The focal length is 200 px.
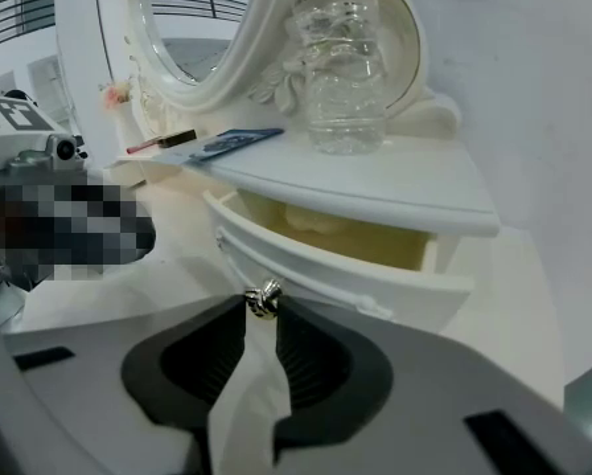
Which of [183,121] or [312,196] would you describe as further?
[183,121]

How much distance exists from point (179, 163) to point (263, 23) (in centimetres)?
19.0

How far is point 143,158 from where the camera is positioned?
0.953 ft

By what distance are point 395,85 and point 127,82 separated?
2.354ft

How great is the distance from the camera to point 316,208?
10.7cm

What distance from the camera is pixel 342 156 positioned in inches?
5.65

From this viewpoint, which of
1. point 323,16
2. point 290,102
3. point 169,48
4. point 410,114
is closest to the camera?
point 323,16

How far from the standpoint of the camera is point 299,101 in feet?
0.67

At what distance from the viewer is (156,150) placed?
1.006 ft

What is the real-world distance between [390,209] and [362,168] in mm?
47

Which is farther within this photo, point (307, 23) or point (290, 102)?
point (290, 102)

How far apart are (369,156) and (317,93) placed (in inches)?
2.42

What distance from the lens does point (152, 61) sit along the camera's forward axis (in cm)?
27.4

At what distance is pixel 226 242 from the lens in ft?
0.48

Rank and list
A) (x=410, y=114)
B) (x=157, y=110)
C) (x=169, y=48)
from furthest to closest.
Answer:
(x=157, y=110)
(x=169, y=48)
(x=410, y=114)

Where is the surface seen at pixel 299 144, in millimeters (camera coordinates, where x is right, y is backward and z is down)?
(5, -183, -91)

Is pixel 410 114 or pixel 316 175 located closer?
pixel 316 175

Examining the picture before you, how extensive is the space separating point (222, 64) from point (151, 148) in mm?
261

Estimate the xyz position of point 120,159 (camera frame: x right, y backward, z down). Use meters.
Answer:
(-0.423, -0.344, -0.174)

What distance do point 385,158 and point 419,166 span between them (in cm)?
2.6

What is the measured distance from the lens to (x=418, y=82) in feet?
0.43

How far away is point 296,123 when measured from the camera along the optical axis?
226 mm

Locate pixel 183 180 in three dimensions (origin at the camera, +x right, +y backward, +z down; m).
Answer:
(-0.258, -0.394, -0.124)
